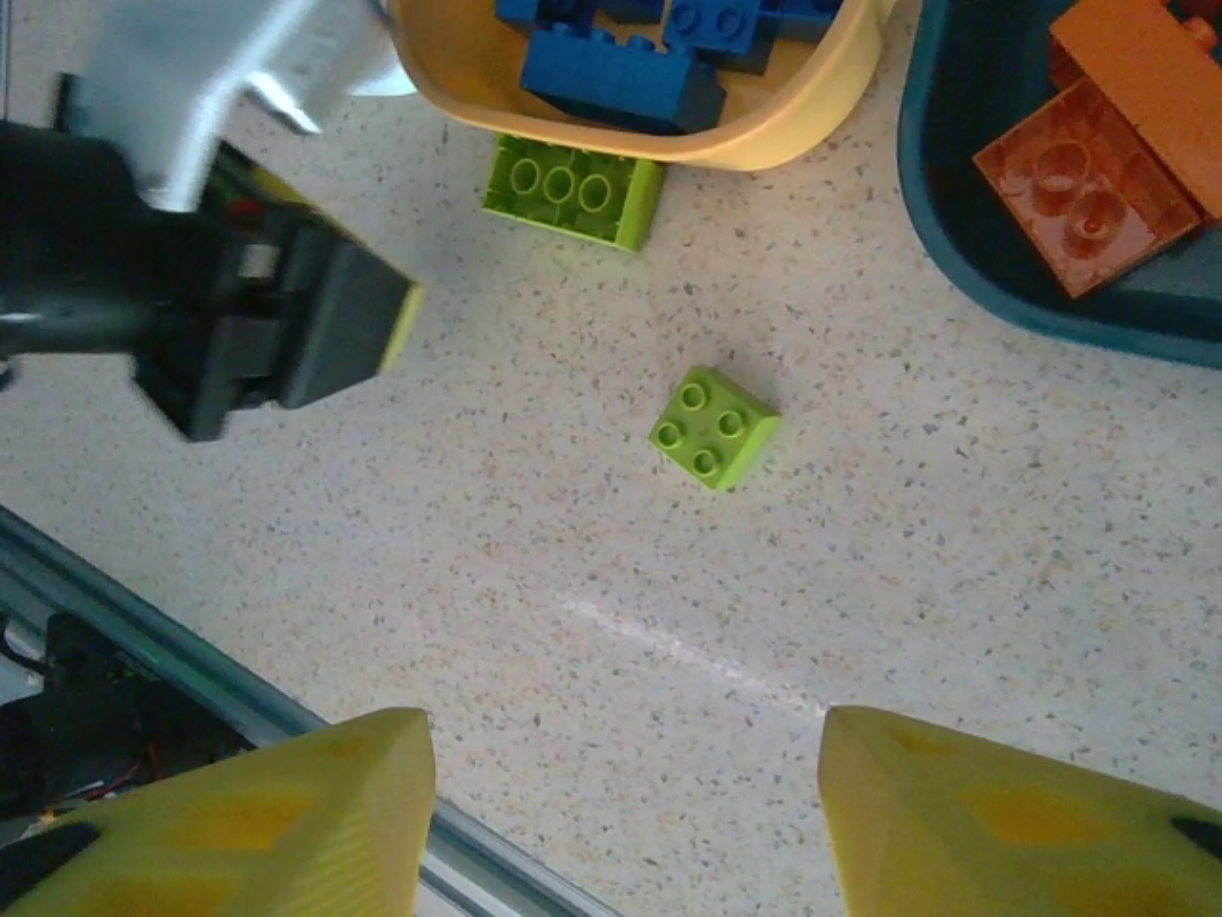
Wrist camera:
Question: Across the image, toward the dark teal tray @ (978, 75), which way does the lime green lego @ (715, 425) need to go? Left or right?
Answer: right

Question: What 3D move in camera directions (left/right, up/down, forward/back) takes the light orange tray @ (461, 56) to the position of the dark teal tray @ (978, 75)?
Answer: right: 5.9 in, down: 1.5 in and back: 2.3 in

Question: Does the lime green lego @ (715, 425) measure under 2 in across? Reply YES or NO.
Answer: YES

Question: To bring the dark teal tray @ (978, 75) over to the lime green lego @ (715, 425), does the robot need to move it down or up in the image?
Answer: down

